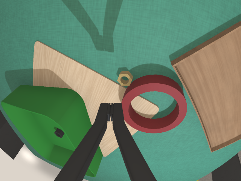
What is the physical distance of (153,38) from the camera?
0.142 metres

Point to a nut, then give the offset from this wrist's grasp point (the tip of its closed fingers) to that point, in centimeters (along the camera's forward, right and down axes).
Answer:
(123, 81), offset (5.6, 1.4, -3.0)

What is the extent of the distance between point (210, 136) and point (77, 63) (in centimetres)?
30.4

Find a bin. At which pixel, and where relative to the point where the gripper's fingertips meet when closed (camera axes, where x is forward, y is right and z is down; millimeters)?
(44,128), offset (220, -245, 111)

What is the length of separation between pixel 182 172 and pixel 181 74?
404 millimetres

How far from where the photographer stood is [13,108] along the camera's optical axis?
0.250m

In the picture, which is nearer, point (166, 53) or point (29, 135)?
point (166, 53)

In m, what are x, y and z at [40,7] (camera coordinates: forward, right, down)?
(0.139, -0.129, -0.135)

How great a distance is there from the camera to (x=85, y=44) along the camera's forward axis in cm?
16.6

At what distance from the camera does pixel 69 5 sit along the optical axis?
0.442 feet

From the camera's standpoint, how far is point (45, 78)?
218 mm

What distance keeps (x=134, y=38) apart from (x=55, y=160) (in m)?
0.445

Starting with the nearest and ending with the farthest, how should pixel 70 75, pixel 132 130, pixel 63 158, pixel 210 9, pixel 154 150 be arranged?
pixel 210 9 < pixel 70 75 < pixel 132 130 < pixel 154 150 < pixel 63 158

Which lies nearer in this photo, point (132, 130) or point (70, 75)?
point (70, 75)

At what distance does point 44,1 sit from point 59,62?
109 mm

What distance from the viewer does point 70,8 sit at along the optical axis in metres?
0.138

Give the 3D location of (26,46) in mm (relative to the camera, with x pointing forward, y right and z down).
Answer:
(187, -188, -89)

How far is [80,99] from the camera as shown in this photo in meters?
0.219

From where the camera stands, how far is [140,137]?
258 mm
